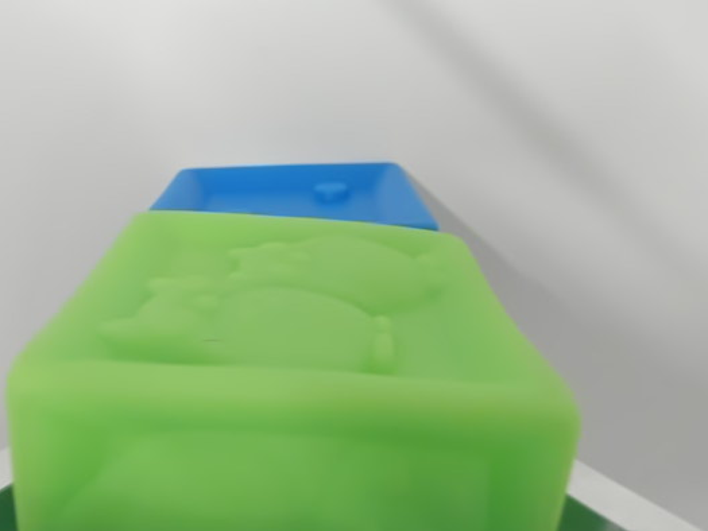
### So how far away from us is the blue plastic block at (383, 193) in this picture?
roughly 5.7 in

